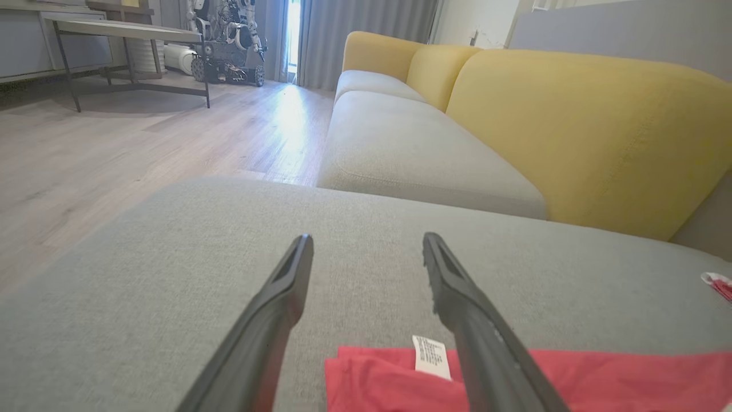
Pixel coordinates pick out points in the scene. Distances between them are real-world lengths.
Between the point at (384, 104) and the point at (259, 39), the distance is 98.6 in.
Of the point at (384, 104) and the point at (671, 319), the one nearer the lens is the point at (671, 319).
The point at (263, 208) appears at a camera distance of 14.1 in.
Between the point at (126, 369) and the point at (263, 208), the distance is 8.5 in.
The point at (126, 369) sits 6.9 in from the camera.
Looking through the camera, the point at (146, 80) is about 93.3 in away.
